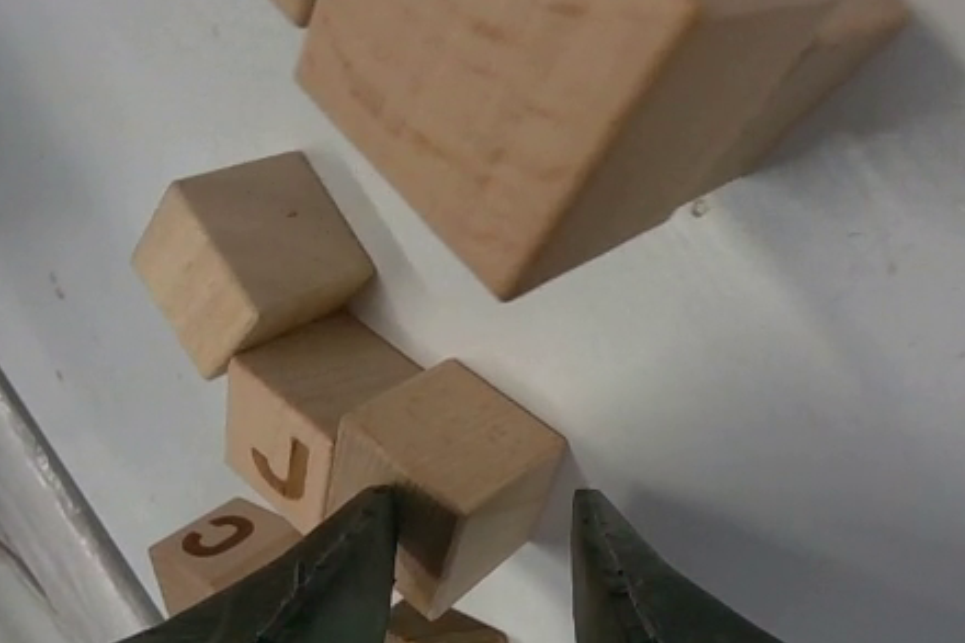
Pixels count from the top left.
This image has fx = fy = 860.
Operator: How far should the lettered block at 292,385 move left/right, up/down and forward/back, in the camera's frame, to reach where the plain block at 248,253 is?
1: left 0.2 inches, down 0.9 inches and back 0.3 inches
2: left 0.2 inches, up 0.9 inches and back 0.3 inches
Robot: 2
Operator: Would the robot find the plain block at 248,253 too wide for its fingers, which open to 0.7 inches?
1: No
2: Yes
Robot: 2
